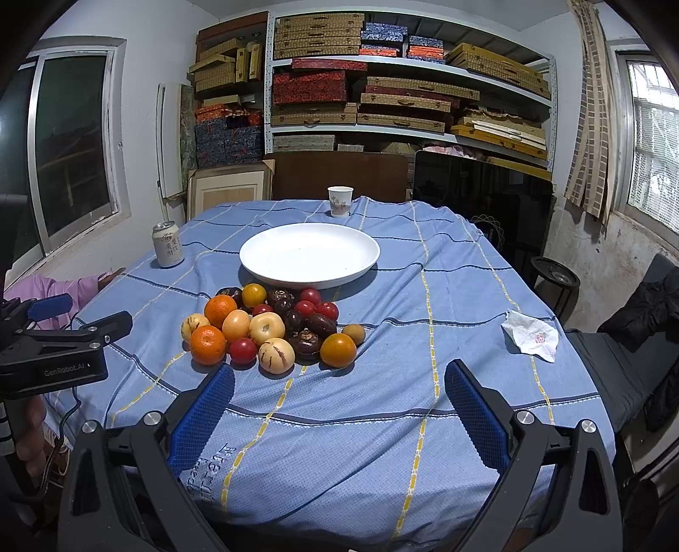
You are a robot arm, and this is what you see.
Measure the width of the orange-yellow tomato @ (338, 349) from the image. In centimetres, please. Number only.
3.9

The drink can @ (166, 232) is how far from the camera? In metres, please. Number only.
0.439

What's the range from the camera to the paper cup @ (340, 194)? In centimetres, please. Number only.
69.4

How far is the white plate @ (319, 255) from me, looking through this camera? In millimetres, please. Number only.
503

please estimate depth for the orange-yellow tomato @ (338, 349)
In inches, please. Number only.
10.6

